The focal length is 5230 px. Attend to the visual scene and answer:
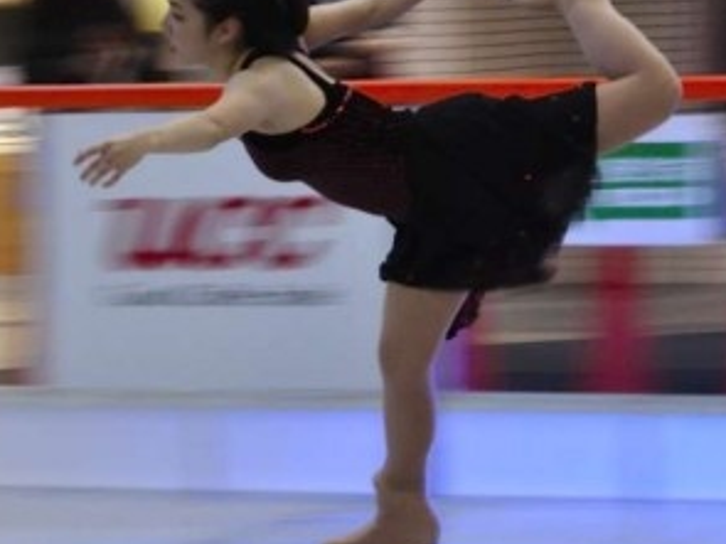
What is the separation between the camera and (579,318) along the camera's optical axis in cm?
1538

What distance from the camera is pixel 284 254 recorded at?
1574 centimetres

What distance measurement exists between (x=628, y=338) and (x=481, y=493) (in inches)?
28.4

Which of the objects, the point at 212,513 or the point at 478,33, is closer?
the point at 212,513

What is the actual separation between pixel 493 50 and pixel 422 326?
1199cm

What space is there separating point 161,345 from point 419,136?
338 centimetres

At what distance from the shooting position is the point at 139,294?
15971 millimetres

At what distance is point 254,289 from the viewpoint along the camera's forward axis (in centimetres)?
1578

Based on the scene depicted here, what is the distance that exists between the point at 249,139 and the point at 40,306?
360 cm

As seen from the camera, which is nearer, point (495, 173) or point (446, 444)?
point (495, 173)

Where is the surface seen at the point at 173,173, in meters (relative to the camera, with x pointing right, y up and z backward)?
(-0.57, 0.30, -15.80)

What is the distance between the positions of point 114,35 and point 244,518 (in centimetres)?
479

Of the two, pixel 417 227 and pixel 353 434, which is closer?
pixel 417 227

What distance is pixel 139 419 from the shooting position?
1615cm

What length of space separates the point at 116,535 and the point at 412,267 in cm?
234

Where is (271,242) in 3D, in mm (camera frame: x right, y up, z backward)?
(-274, 89, -15737)

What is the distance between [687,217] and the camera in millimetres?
15176

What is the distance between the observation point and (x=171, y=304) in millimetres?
15930

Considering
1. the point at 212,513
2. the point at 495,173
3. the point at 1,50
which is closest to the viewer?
the point at 495,173

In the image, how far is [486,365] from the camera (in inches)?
617

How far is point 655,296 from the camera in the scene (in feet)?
50.0

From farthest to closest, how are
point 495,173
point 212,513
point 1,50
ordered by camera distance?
point 1,50, point 212,513, point 495,173

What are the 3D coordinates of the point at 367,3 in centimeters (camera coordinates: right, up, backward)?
(1, 68, -1318)
